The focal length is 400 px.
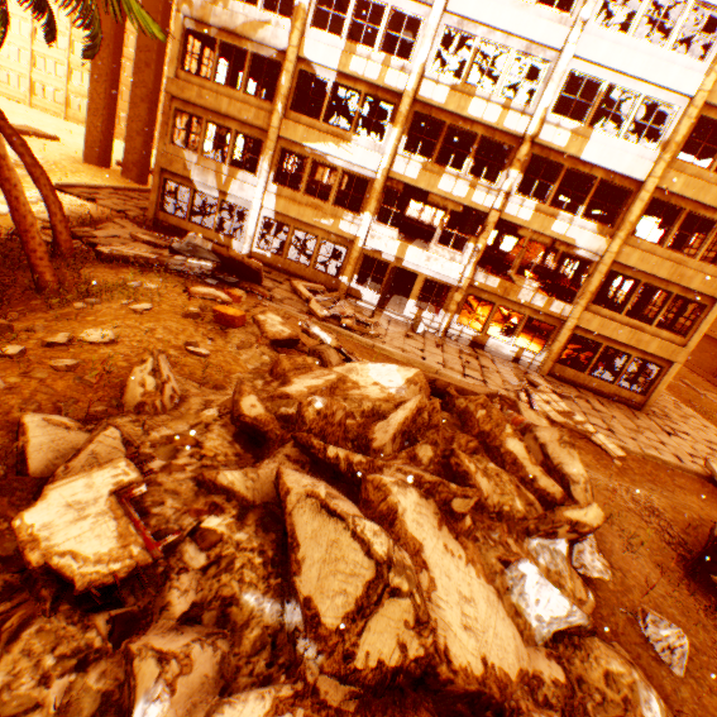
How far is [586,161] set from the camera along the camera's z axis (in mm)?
15708

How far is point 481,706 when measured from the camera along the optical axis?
3846 millimetres

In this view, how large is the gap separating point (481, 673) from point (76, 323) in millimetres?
8789

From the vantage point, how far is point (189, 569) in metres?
3.65

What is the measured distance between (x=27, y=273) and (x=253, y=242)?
31.4ft

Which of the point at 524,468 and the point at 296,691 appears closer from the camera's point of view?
the point at 296,691

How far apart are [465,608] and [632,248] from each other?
57.2 feet

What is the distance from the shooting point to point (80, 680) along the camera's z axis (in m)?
2.85

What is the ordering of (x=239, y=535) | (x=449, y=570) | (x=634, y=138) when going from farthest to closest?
(x=634, y=138) → (x=449, y=570) → (x=239, y=535)

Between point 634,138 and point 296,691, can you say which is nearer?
point 296,691

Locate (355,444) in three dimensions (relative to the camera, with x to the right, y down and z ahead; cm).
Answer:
(-4, 135, 641)

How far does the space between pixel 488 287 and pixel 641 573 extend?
12.4 meters

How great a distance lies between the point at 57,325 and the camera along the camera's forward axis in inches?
308

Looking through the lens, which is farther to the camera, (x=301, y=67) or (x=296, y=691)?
(x=301, y=67)

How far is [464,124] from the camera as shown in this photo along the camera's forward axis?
52.5ft

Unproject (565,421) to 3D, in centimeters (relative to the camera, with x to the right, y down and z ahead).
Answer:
(724, 219, 1422)

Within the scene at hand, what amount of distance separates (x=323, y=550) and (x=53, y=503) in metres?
2.32

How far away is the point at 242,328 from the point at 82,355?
12.8 ft

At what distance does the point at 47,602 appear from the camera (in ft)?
10.0

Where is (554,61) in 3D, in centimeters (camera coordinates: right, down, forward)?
(730, -1110, 1485)

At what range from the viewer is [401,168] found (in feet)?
55.2

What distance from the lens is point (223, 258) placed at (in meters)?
13.9

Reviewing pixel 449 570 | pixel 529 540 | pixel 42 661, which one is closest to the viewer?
pixel 42 661
